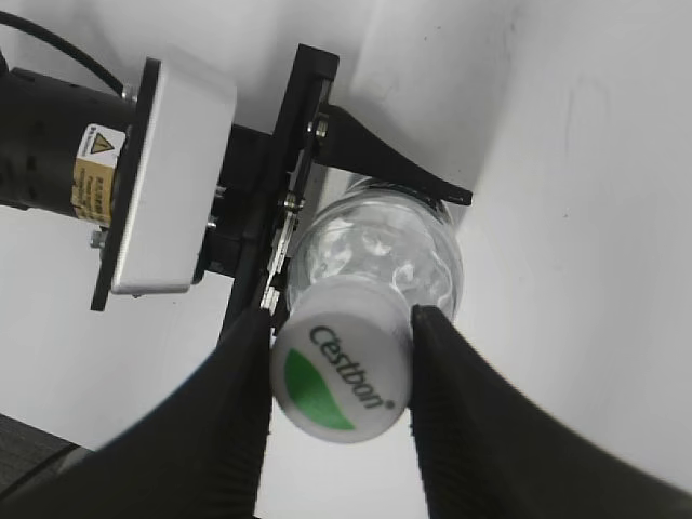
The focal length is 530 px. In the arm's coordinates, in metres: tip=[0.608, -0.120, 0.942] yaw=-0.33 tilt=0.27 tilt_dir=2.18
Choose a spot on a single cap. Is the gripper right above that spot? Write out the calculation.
Single cap: pixel (341, 371)
Going straight down, the gripper lands at: (343, 350)
Gap right in the picture ≈ 0.001 m
Gap up in the picture ≈ -0.002 m
Picture right, in the arm's axes = (cos(yaw), sin(yaw)) = (cos(-0.33), sin(-0.33)) = (0.946, -0.324)
Picture up, in the arm's axes = (-sin(yaw), cos(yaw)) = (0.324, 0.946)
Move = gap right × picture right + gap up × picture up = 0.001 × (0.946, -0.324) + (-0.002) × (0.324, 0.946) = (0.000, -0.002) m
Goal = tip + move = (0.608, -0.120) + (0.000, -0.002) = (0.608, -0.122) m
Length of the move = √(0.000² + (-0.002)²) = 0.002 m
Lined up (within 0.02 m)? 0.002 < 0.02, so yes
